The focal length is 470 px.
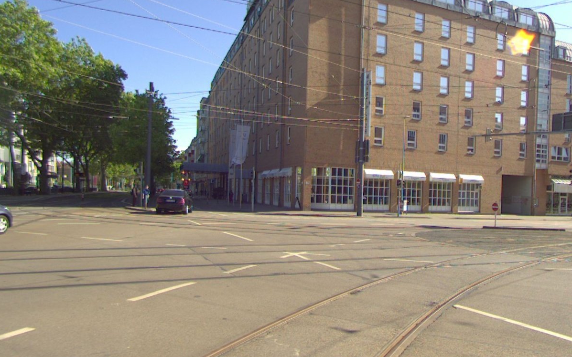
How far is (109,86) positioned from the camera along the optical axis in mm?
59149

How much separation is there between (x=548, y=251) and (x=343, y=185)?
3578 centimetres

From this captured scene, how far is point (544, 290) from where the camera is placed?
7.78 metres

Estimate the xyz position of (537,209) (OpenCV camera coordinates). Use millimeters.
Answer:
(29548, 3466, 53782)

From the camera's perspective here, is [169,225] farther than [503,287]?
Yes

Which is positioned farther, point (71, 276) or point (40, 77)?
point (40, 77)

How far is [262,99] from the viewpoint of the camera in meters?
55.9

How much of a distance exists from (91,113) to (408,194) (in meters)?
39.4

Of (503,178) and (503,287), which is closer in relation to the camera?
(503,287)

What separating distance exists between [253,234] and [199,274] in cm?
805

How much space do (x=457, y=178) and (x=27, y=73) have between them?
44.5 meters

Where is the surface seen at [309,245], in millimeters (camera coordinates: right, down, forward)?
(705, 1913, 13987)

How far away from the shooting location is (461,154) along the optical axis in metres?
48.2

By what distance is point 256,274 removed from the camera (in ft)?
29.2

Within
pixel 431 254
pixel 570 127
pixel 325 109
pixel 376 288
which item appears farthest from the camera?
pixel 325 109

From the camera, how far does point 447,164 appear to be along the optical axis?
4739 cm

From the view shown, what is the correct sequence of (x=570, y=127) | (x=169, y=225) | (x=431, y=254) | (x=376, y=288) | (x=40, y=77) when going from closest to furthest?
(x=376, y=288)
(x=431, y=254)
(x=169, y=225)
(x=570, y=127)
(x=40, y=77)

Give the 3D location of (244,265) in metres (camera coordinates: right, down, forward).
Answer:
(-0.85, 1.72, 9.69)

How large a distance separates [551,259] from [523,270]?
2.88m

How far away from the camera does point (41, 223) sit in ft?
62.6

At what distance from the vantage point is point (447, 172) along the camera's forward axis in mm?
47381

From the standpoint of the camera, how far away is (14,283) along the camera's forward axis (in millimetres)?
7545

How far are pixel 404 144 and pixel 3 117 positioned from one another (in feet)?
135
